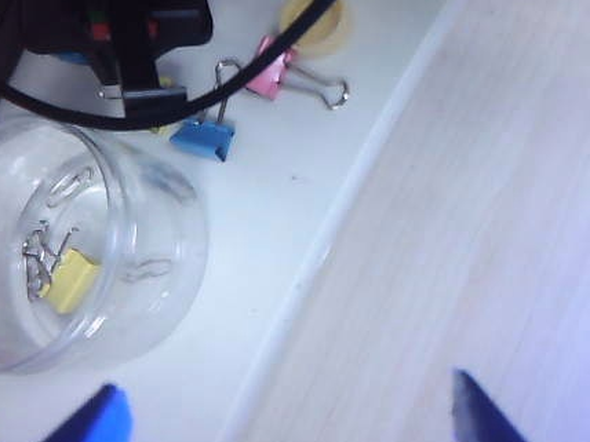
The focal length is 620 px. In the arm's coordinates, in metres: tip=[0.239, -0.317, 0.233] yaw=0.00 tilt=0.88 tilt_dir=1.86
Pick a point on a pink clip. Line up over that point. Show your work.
Pink clip: at (268, 81)
Spot straight below the gripper: (480, 372)
Gap right in the image ≈ -0.081 m
Gap up in the image ≈ 0.126 m
Image right, in the arm's axes = (cos(yaw), sin(yaw)) = (cos(0.00), sin(0.00)) = (1.000, 0.000)
Image up, in the arm's axes = (-sin(yaw), cos(yaw)) = (0.000, 1.000)
Move = gap right × image right + gap up × image up = -0.081 × (1.000, 0.000) + 0.126 × (0.000, 1.000) = (-0.081, 0.126) m
New position = tip + move = (0.239, -0.317) + (-0.081, 0.126) = (0.158, -0.191) m
Length of the move = √((-0.081)² + 0.126²) = 0.150 m
Lined up to begin with (within 0.02 m)? 0.150 ≥ 0.02, so no
